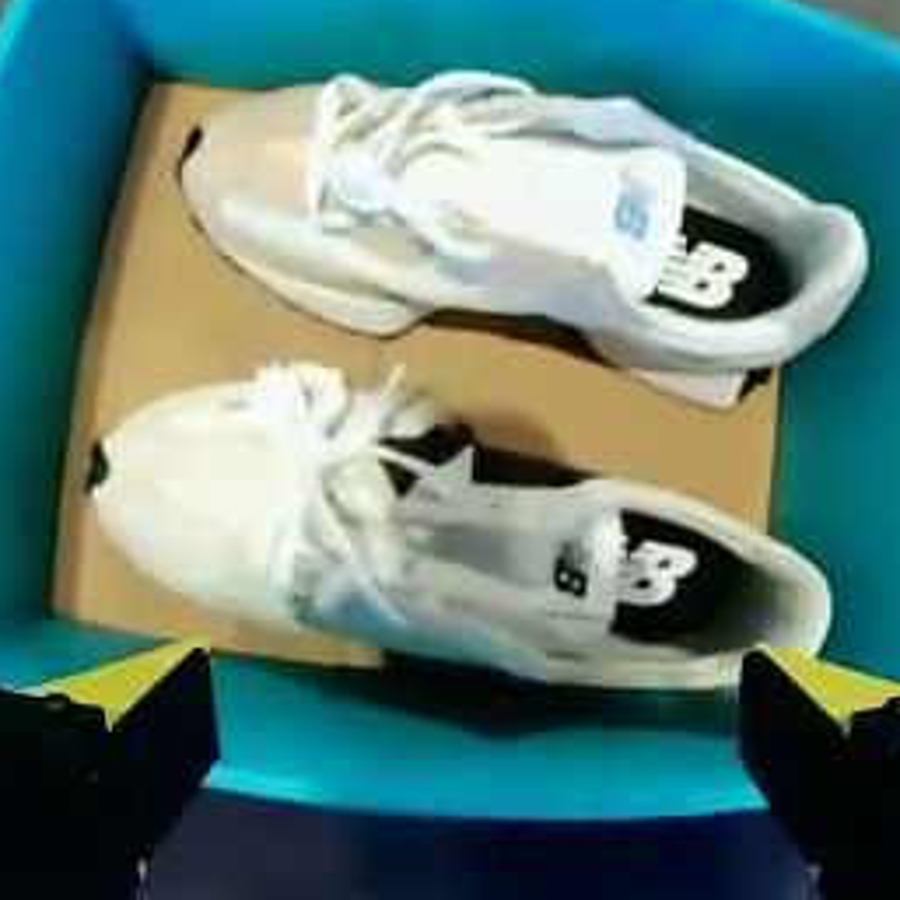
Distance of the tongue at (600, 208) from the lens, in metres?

roughly 0.255 m

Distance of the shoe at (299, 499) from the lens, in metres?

roughly 0.241 m

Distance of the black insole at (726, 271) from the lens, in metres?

roughly 0.313 m

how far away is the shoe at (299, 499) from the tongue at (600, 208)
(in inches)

roughly 5.7 in

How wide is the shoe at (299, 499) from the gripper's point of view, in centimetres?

roughly 7.4 cm

